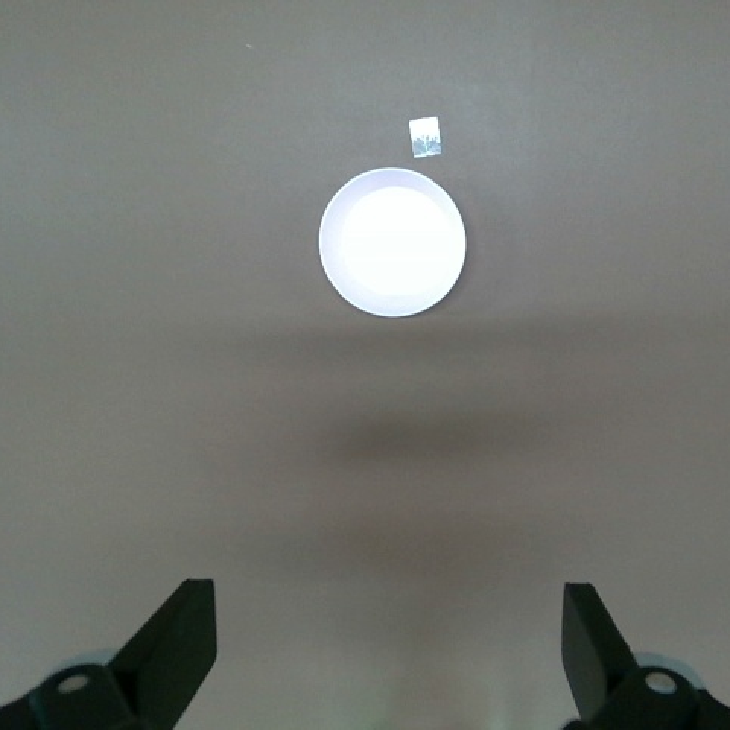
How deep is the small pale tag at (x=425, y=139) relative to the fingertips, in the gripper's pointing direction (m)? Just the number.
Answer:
0.352
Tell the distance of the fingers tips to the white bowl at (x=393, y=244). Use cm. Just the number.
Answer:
39.3
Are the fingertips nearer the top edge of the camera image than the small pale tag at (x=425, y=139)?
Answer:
no
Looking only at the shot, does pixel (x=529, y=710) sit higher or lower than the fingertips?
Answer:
lower
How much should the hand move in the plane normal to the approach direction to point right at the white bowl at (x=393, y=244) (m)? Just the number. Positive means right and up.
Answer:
-0.022, 0.142
